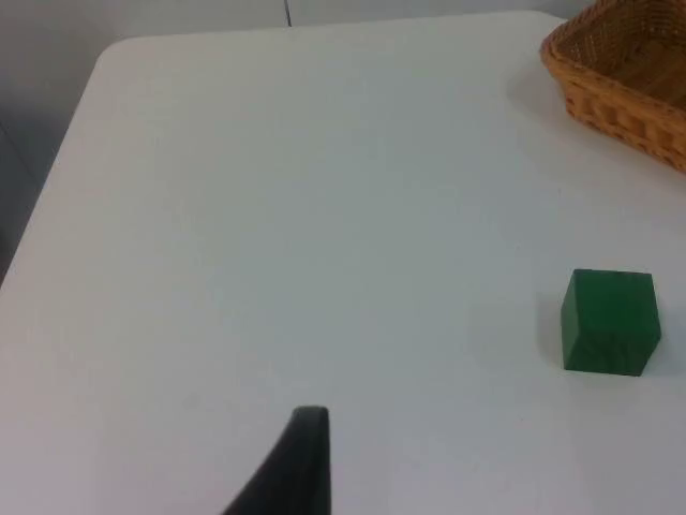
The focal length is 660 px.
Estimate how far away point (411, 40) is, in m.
0.711
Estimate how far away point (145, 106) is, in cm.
67.0
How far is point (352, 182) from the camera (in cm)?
57.5
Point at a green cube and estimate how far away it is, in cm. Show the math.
Pixel: (609, 321)
Edge pixels: (608, 373), (613, 270)
Span in pixels = √((613 − 608)² + (373 − 270)²) = 103 px
Real span ≈ 6.8 cm
Depth = focal length × real span / span in pixels = 660 × 6.8 / 103 = 43.6 cm
